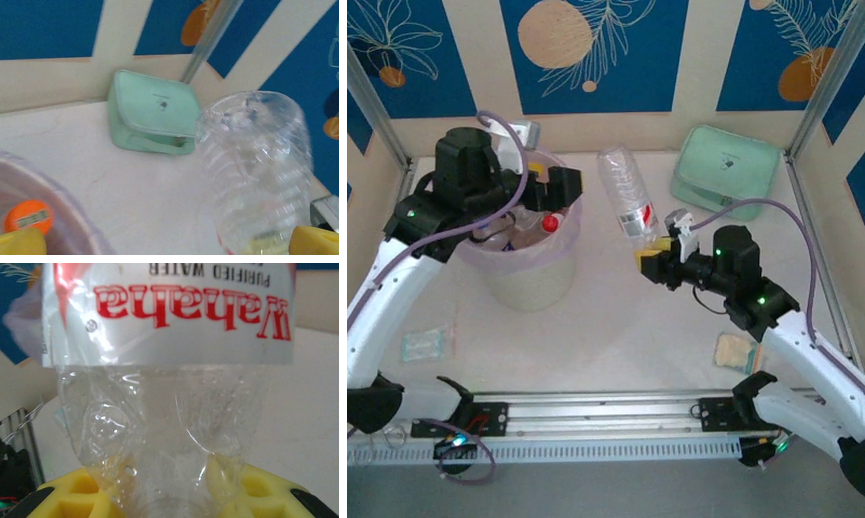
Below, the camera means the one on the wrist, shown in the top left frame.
Which way should I jog the tool to line it up with the orange cap at 25,218, left or right?
[A] left [B] right
A
how far ahead of the gripper tips is the orange cap at 25,218 along its axis
[A] 5.3 inches [B] 2.6 inches
B
